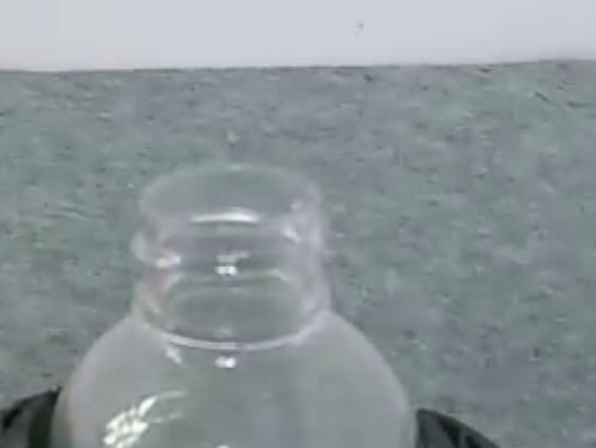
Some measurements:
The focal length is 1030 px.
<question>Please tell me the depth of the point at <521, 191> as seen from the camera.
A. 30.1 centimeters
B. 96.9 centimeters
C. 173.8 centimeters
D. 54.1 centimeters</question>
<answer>D. 54.1 centimeters</answer>
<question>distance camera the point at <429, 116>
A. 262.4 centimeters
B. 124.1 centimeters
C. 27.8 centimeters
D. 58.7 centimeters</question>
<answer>D. 58.7 centimeters</answer>
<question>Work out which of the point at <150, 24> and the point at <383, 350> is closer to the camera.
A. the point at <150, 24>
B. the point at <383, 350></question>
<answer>B. the point at <383, 350></answer>
